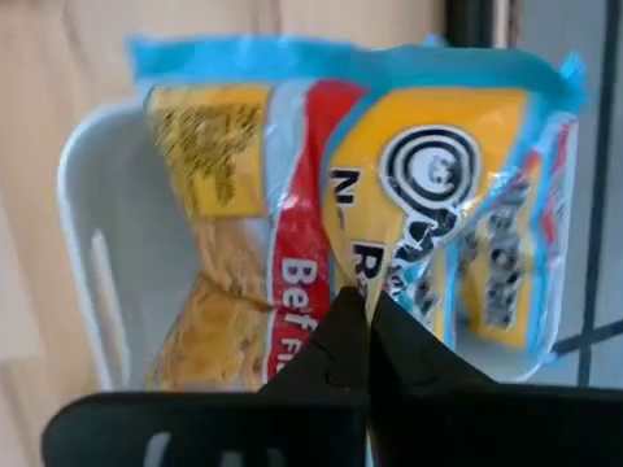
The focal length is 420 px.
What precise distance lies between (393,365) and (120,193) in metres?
0.166

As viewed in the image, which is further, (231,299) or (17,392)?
(17,392)

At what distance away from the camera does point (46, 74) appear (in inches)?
6.79

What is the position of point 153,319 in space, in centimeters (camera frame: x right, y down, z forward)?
(-8.0, 4.4, 21.3)

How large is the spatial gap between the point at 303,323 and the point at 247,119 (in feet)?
0.200

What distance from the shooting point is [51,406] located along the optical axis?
0.206 meters

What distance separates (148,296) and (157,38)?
0.121 meters

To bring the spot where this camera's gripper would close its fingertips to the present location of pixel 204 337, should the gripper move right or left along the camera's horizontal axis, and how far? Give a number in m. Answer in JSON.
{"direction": "left", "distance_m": 0.045}

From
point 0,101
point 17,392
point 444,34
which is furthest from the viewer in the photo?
point 444,34

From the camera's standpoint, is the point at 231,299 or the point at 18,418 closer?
the point at 231,299

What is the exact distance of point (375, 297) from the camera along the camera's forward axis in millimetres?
98

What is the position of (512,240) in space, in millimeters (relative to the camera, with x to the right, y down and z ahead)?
(82, 3, 170)

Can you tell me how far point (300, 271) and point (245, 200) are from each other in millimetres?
26

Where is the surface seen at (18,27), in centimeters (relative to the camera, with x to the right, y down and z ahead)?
(-11.6, -8.2, 16.5)

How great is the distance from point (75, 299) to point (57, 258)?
2.1 centimetres

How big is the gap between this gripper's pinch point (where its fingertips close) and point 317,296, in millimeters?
13

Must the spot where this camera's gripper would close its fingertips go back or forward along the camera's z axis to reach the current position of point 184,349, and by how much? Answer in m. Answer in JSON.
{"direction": "forward", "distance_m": 0.026}

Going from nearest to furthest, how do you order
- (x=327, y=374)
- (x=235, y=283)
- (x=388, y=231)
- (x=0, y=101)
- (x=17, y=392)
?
(x=327, y=374) < (x=388, y=231) < (x=235, y=283) < (x=0, y=101) < (x=17, y=392)

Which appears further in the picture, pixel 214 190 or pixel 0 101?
pixel 0 101

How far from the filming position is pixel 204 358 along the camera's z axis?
0.130 meters

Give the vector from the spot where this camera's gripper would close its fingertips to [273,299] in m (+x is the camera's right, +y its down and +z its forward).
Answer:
(-0.023, 0.000, 0.014)

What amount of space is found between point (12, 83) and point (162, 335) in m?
0.131

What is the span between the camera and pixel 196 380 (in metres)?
0.130

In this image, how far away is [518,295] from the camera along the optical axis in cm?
17.6

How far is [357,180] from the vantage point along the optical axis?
0.110 metres

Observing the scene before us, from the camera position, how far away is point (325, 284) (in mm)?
117

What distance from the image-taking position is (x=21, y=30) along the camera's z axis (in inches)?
6.53
